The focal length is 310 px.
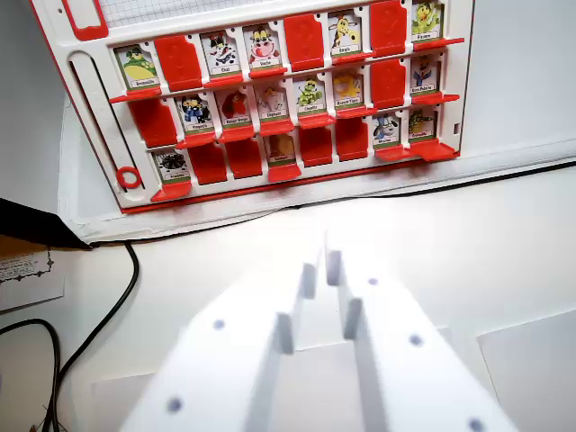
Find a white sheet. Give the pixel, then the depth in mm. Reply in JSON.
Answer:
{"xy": [535, 369], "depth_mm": 241}

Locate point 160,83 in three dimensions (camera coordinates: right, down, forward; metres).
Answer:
(-0.098, -0.092, 0.238)

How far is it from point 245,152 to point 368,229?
131mm

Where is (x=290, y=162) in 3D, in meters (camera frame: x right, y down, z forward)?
(0.001, -0.038, 0.277)

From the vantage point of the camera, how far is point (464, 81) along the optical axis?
0.833 ft

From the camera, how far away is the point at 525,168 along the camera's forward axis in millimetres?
293

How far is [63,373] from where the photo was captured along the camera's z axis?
0.832 ft

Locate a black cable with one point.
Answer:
(129, 290)

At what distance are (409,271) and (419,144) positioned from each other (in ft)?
0.369

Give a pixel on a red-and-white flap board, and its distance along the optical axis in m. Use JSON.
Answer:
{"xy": [90, 108], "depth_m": 0.241}

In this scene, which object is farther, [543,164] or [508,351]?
[543,164]

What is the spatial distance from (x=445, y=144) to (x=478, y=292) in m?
0.128

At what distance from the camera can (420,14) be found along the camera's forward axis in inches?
9.34

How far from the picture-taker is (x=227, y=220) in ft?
0.951

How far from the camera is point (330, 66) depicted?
0.241 metres

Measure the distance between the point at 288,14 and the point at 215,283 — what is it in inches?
8.74

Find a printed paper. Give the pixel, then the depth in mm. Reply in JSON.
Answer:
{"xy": [27, 275], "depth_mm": 284}

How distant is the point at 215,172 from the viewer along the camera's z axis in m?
0.271

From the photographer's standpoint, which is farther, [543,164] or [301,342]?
[543,164]

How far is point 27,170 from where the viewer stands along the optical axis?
26.1cm
